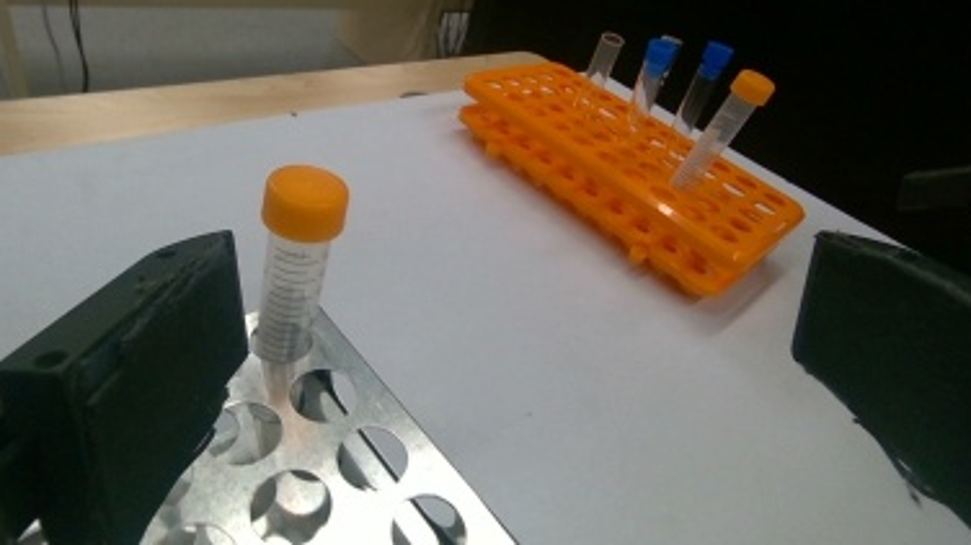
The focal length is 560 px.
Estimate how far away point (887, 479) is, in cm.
28.3
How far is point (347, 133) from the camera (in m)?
0.42
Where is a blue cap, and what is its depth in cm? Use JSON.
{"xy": [716, 52], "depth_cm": 35.7}
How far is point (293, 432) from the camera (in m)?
0.15
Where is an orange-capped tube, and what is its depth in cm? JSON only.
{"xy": [306, 200], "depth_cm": 13.7}
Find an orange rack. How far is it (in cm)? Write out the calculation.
Location: (548, 122)
Edges: (465, 87), (760, 257)
Apparent span = √((760 − 465)² + (257 − 87)²) = 340 px
True span ≈ 23.8 cm
Depth = focal length × true span ÷ apparent span = 560 × 23.8 ÷ 340 = 39.2 cm
